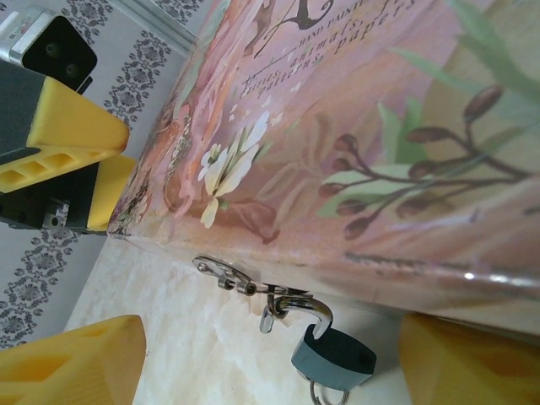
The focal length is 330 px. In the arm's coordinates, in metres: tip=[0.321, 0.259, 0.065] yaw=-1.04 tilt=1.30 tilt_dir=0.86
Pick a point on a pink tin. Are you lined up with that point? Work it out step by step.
Pink tin: at (354, 126)
Where the gripper would land if lowered straight down: (357, 356)
Gap right in the picture ≈ 0.055 m
Gap up in the picture ≈ 0.012 m
Picture right, in the arm's axes = (cos(yaw), sin(yaw)) = (cos(-1.04), sin(-1.04)) = (0.506, -0.862)
Picture up, in the arm's axes = (-sin(yaw), cos(yaw)) = (0.862, 0.506)
Move = gap right × picture right + gap up × picture up = 0.055 × (0.506, -0.862) + 0.012 × (0.862, 0.506) = (0.038, -0.041) m
Target = tip + move = (0.321, 0.259) + (0.038, -0.041) = (0.359, 0.218) m
Distance to move = √(0.038² + (-0.041)²) = 0.056 m
Lined up (within 0.02 m)? 0.056 ≥ 0.02, so no
